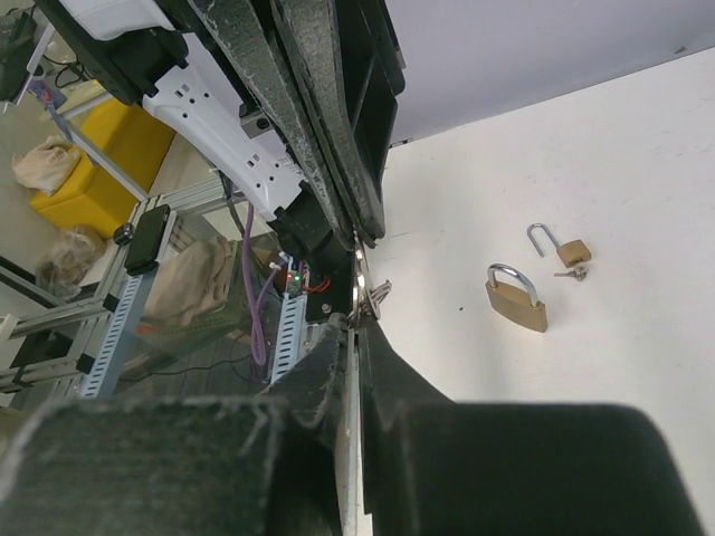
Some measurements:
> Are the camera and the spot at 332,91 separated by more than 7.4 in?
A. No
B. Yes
A. No
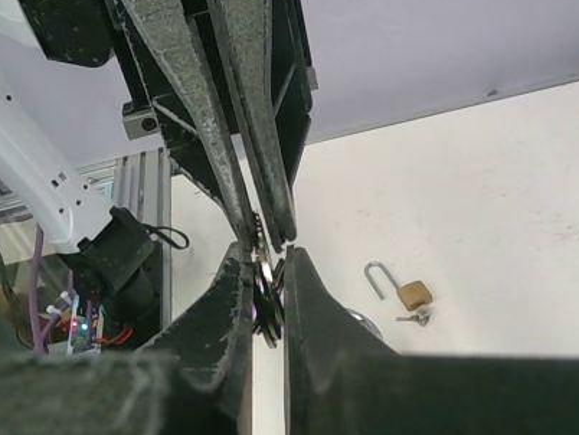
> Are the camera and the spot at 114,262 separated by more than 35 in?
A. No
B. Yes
A. No
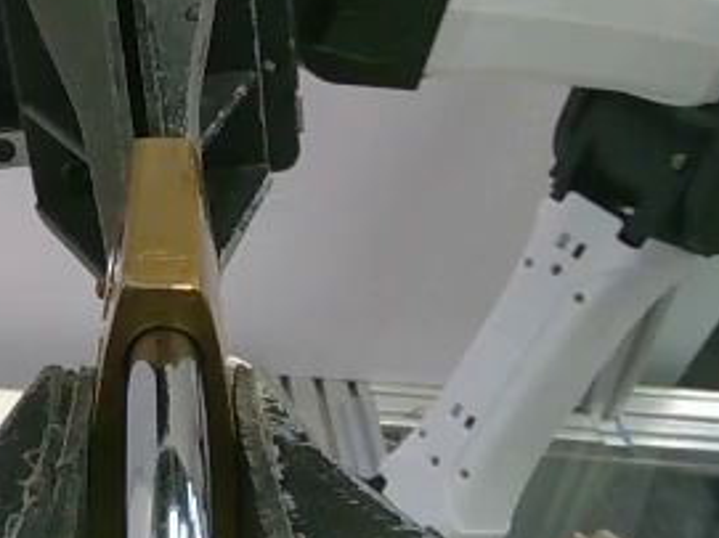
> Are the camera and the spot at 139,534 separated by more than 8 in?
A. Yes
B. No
B. No
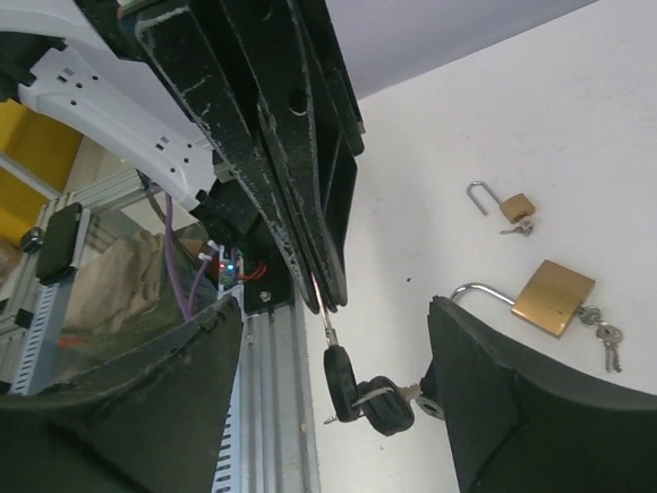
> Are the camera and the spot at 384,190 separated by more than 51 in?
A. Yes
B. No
B. No
